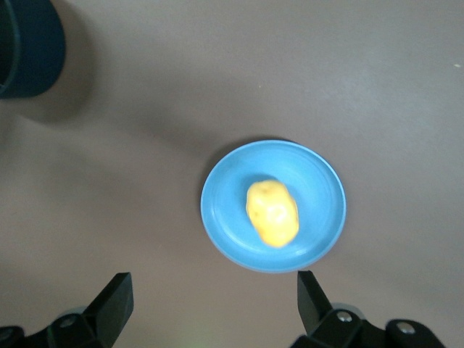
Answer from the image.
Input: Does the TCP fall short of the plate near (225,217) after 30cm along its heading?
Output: no
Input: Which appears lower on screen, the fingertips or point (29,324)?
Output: Point (29,324) is lower in the image.
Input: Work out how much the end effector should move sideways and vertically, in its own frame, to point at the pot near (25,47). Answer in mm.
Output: Move the gripper 217mm to the left and 183mm up.
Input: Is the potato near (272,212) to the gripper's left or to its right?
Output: right
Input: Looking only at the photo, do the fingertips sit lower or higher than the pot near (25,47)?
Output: In the photo, the fingertips appear lower than the pot near (25,47).
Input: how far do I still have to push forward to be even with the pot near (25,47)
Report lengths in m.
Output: 0.167m forward.
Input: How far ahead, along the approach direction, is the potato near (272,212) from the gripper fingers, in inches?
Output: Around 7.4in forward.
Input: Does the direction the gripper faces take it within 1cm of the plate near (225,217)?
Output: no
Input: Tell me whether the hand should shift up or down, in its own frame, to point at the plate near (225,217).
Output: Move down.
